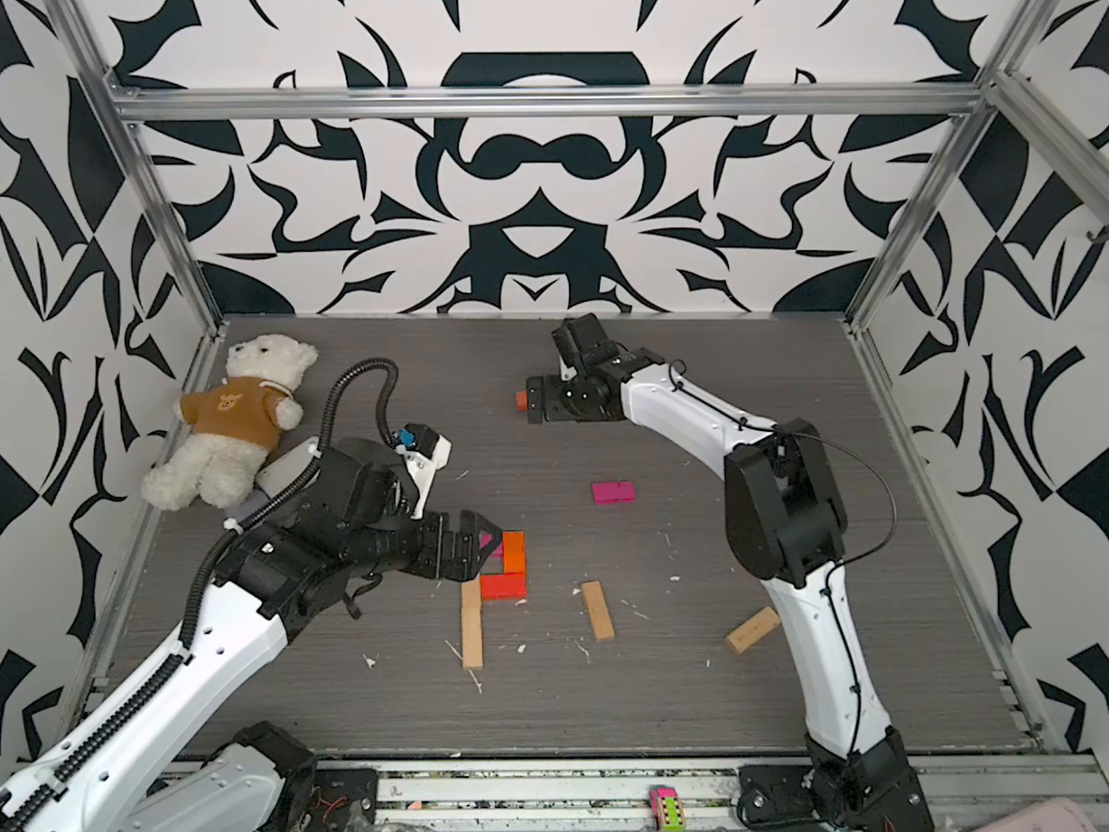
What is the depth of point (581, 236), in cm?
114.7
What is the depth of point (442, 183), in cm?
106.9
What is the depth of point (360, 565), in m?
0.610
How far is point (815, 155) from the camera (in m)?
1.035
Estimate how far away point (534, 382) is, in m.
0.970
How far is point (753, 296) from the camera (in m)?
1.257
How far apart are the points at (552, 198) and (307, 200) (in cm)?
38.9
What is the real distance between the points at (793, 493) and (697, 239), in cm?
62.9
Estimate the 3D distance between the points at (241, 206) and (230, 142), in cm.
12.0
